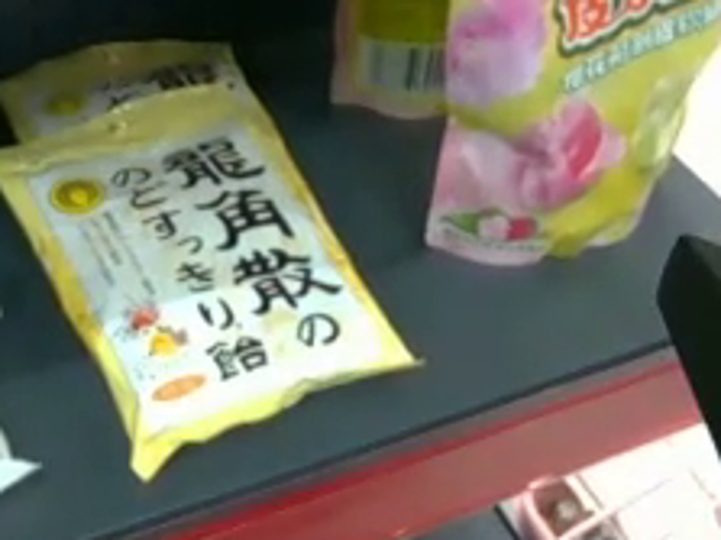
Operator: How far is the point at (266, 434) from where the picture was taken in cm? Roughly is fine.
Robot: 43cm
Operator: the depth at the point at (95, 337) in cm? Roughly is fine.
Robot: 44cm
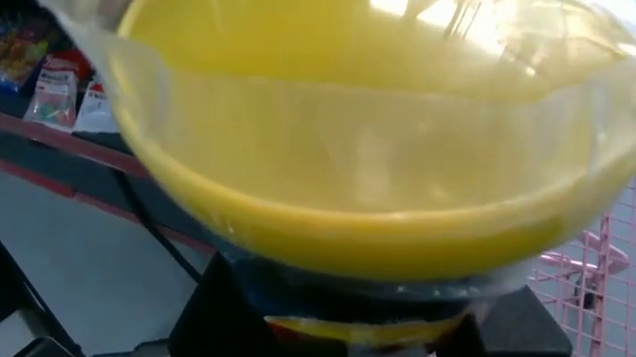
Operator: How far is the point at (146, 248) from where the picture was taken in cm? Roughly is fine.
Robot: 111cm
Operator: the depth at the point at (96, 172) in cm? Roughly is fine.
Robot: 115cm
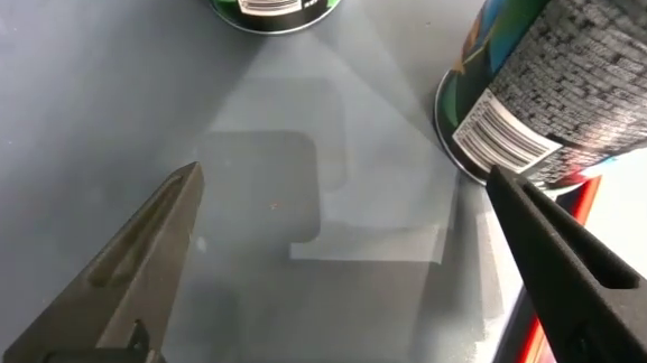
Operator: How far is the point at (155, 74) from where the picture was taken in cm? Roughly is fine.
Robot: 17cm
Operator: the depth at the point at (513, 101) in cm? Roughly is fine.
Robot: 10cm
